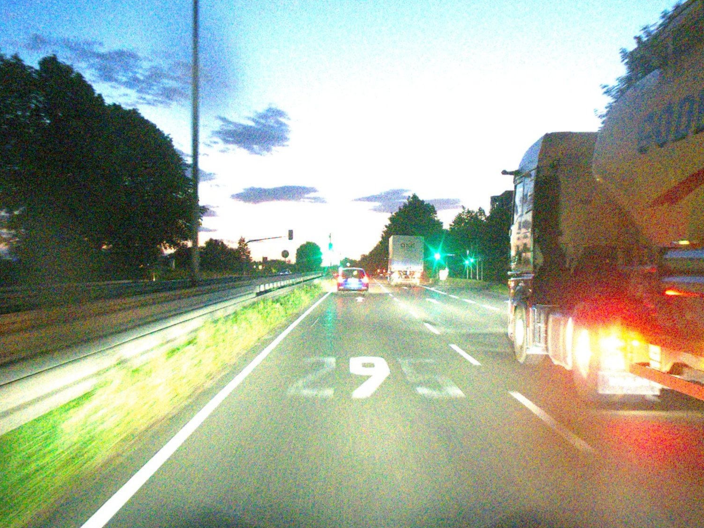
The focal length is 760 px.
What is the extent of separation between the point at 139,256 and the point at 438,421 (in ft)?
188

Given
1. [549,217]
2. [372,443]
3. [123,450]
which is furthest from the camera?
[549,217]

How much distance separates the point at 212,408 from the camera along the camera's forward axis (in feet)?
27.4

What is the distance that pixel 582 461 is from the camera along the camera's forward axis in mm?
6142

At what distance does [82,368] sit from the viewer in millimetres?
6461

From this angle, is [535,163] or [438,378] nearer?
[438,378]

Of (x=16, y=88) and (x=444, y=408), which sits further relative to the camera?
(x=16, y=88)

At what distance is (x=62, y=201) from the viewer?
148ft

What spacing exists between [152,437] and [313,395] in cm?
276

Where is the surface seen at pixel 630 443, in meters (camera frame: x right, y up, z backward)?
(2.51, -1.54, -6.78)

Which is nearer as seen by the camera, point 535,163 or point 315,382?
point 315,382

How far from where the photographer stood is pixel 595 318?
880 centimetres

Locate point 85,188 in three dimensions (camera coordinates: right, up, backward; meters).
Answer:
(-15.04, 4.07, -43.21)

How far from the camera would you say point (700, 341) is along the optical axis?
668 centimetres

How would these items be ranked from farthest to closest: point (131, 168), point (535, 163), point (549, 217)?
point (131, 168)
point (535, 163)
point (549, 217)

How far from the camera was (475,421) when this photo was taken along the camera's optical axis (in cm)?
769

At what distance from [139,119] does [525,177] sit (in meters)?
48.7

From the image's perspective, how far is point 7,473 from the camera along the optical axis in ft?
15.6

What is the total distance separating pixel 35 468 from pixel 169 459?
1502 millimetres

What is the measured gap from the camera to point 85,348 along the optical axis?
666 centimetres

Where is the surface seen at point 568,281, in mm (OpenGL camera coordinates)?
(3195, -240, -11130)

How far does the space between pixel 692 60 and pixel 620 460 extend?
11.3 feet

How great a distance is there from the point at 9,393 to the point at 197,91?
1364cm
